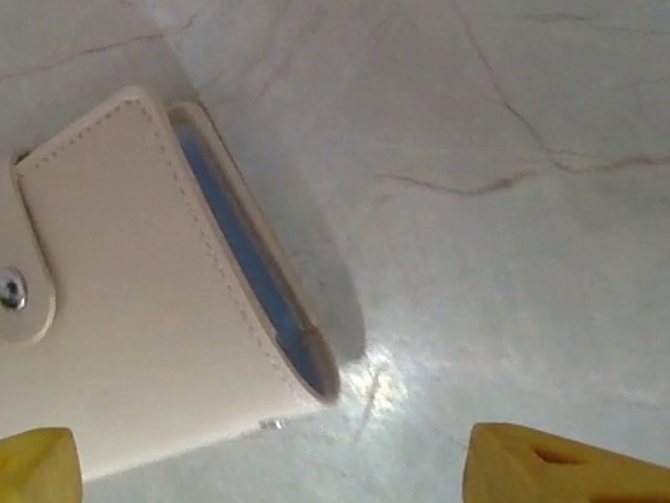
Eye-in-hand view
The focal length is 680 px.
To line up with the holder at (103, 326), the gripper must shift left.
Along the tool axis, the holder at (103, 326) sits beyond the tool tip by 2.1 inches.
